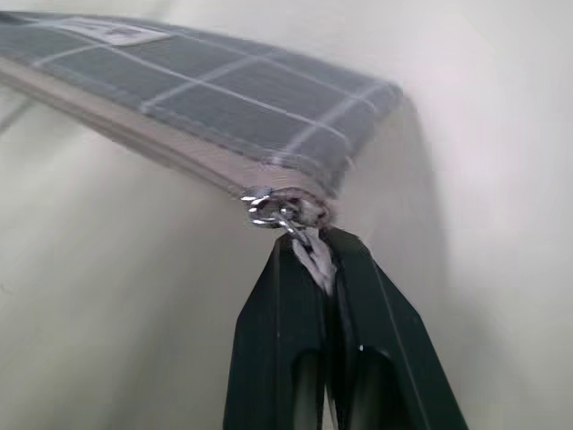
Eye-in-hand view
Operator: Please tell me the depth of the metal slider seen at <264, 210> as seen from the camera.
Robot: From where the picture was taken, the metal slider seen at <264, 210> is about 3.3 inches away.
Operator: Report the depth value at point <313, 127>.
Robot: Point <313, 127> lies at roughly 4.4 inches from the camera.
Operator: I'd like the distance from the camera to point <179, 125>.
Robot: The camera's distance to point <179, 125> comes out to 3.9 inches.
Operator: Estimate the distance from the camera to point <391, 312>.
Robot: Point <391, 312> sits 2.5 inches from the camera.
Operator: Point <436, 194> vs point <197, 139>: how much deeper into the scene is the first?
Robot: The distance from the camera to point <436, 194> exceeds that to point <197, 139> by 2.1 inches.
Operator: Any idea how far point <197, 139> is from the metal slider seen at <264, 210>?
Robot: The estimated distance from the metal slider seen at <264, 210> to point <197, 139> is 1.2 inches.
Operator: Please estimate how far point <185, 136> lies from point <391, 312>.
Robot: The vector from point <185, 136> to point <391, 312> has a length of 2.7 inches.
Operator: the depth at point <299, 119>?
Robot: Point <299, 119> lies at roughly 4.5 inches from the camera.
